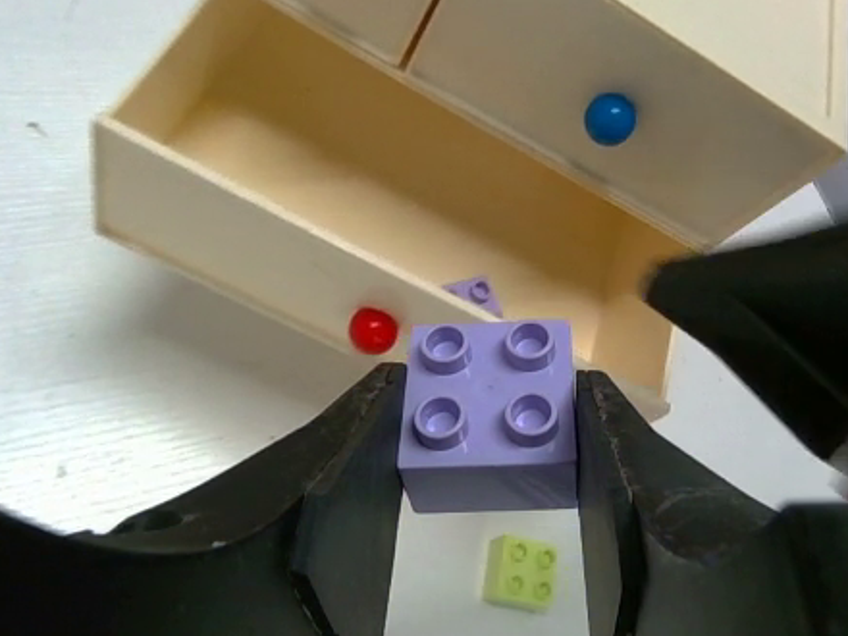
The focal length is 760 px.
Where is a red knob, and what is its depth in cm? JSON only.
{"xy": [372, 330], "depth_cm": 28.6}
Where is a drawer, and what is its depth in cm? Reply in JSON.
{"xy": [270, 162], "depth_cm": 33.9}
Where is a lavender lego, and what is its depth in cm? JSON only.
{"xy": [488, 423], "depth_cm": 13.5}
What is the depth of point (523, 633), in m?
0.391
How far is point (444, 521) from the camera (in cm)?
39.6
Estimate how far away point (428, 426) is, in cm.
13.5
